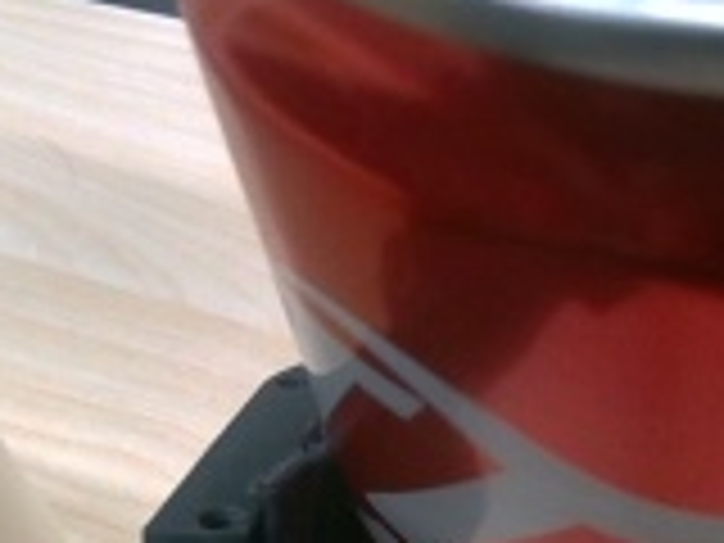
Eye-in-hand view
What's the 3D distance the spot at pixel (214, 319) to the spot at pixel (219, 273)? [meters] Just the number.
0.017

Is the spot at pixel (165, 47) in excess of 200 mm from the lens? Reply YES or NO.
YES.

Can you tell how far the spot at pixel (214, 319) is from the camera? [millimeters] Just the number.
269

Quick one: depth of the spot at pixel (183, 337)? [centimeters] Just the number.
26.7

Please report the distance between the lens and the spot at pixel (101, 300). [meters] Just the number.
0.280

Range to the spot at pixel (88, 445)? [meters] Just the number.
0.246

